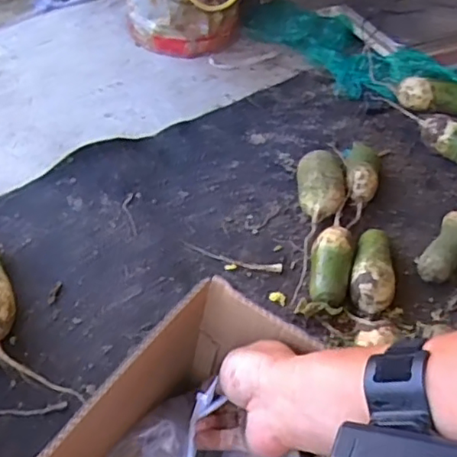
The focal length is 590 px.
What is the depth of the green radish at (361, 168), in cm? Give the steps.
Endpoints: (356, 141), (365, 203)
Actual span ~ 11.5 cm
Span in pixels = sqrt((365 - 356)**2 + (203 - 141)**2) = 63 px
Distance from the camera = focal length * actual span / span in pixels = 590 * 11.5 / 63 = 107.7 cm
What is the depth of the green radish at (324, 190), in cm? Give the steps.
Endpoints: (321, 149), (321, 221)
Actual span ~ 12.9 cm
Span in pixels = 221 - 149 = 72 px
Distance from the camera = focal length * actual span / span in pixels = 590 * 12.9 / 72 = 105.7 cm
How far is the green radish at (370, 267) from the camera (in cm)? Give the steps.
Endpoints: (375, 228), (371, 316)
Actual span ~ 14.3 cm
Span in pixels = sqrt((375 - 371)**2 + (316 - 228)**2) = 88 px
Distance from the camera = focal length * actual span / span in pixels = 590 * 14.3 / 88 = 95.9 cm
